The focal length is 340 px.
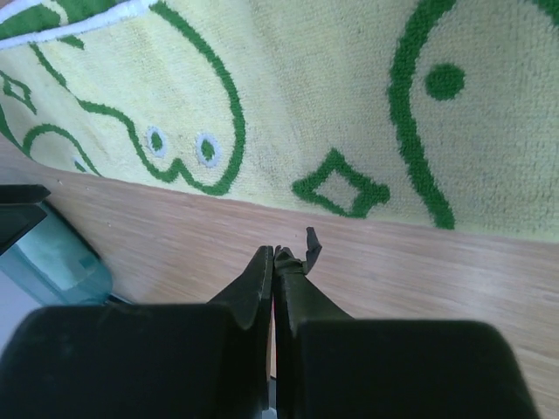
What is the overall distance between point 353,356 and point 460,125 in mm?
111

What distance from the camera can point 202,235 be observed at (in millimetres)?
280

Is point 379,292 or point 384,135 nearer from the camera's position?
point 384,135

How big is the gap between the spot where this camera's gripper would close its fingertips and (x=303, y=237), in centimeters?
6.1

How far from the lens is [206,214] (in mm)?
255

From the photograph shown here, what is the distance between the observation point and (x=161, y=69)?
180mm

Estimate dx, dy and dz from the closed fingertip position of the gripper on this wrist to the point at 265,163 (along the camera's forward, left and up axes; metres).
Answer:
(0.034, 0.005, 0.042)

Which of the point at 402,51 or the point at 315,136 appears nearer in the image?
the point at 402,51

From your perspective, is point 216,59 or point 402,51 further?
point 216,59

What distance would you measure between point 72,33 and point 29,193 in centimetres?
19.0

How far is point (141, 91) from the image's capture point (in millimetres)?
197

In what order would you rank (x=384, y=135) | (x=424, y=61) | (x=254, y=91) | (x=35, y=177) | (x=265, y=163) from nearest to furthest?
(x=424, y=61)
(x=384, y=135)
(x=254, y=91)
(x=265, y=163)
(x=35, y=177)

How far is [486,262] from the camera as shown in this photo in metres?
0.147

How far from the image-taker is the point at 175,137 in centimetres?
21.2

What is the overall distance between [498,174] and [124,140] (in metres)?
0.224

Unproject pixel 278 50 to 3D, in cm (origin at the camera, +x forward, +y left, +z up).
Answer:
(13.7, 0.1, 6.4)

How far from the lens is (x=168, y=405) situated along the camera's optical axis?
29 millimetres

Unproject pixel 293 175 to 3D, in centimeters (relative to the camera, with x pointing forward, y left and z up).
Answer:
(17.8, -0.7, 1.7)

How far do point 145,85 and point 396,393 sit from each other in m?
0.204

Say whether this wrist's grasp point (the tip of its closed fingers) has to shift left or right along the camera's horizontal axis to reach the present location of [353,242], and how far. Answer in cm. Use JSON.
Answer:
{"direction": "right", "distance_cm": 4.2}

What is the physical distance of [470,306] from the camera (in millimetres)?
169

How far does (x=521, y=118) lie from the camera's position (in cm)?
10.6

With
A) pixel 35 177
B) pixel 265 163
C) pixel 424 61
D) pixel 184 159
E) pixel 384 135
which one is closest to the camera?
pixel 424 61

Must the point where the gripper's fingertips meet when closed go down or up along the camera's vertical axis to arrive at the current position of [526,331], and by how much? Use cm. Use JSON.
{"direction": "down", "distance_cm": 4.0}

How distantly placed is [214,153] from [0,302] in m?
0.784

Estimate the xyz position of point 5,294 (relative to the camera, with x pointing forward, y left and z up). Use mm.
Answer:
(715, 581, -181)

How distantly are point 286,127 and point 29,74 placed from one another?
0.220m
